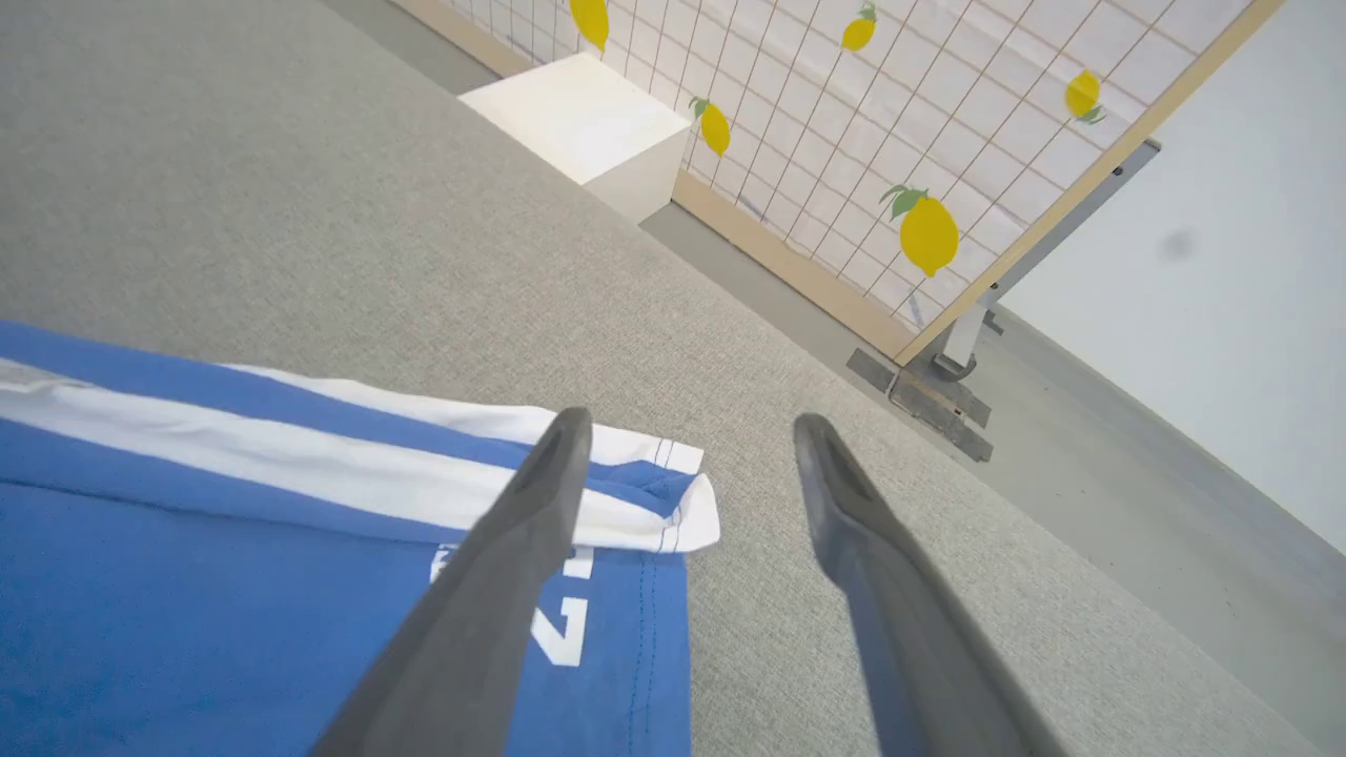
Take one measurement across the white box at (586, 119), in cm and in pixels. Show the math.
Actual span ≈ 27.0 cm
Edge pixels: (521, 73), (674, 181)
Span in the image = √((674 - 521)² + (181 - 73)²) = 187 px
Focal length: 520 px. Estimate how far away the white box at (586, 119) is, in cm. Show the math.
Depth = focal length × actual span / span in the image = 520 × 27.0 / 187 = 75.1 cm
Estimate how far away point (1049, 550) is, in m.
0.27
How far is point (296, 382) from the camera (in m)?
0.20
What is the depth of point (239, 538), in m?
0.15
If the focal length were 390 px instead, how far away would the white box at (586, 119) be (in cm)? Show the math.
Depth = focal length × actual span / span in the image = 390 × 27.0 / 187 = 56.3 cm
